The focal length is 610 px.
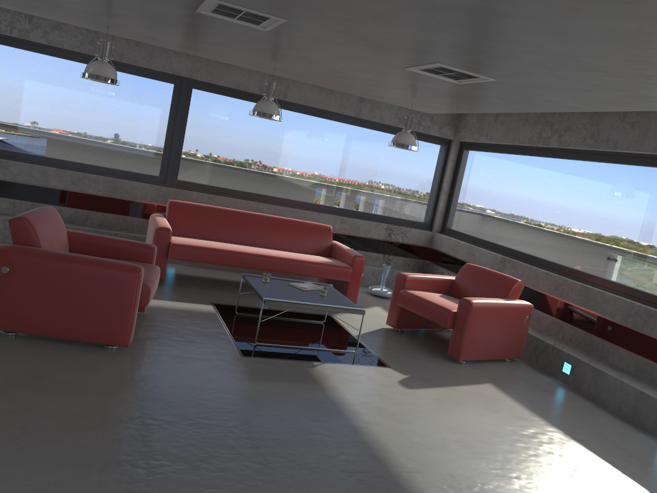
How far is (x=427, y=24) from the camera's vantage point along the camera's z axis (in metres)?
3.63

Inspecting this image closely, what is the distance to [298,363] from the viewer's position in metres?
5.27

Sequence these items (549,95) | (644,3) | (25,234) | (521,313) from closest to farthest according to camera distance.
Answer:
(644,3), (25,234), (549,95), (521,313)

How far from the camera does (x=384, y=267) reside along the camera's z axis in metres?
8.78

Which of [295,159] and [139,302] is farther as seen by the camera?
[295,159]

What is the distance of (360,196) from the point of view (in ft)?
31.1

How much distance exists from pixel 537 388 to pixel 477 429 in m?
1.58

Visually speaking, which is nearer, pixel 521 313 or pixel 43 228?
pixel 43 228

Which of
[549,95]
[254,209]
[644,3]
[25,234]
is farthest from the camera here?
[254,209]

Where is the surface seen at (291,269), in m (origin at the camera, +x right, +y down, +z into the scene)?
(-0.44, 0.27, 7.35)

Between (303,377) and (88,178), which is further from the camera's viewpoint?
(88,178)

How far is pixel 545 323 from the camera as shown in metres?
7.25

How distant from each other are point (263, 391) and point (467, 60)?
9.27ft

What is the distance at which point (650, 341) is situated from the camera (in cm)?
590

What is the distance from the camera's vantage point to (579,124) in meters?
7.17

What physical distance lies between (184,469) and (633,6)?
3099 mm

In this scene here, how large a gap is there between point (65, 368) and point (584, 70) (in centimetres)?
401

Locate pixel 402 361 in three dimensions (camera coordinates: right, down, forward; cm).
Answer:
(71, 111, 593)

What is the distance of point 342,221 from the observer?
9.29m

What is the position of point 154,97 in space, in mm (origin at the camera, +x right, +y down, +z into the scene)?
(-2333, -1991, 8186)

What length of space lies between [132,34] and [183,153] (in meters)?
2.16

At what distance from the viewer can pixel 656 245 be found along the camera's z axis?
244 inches

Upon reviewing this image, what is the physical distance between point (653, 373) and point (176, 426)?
4.52m
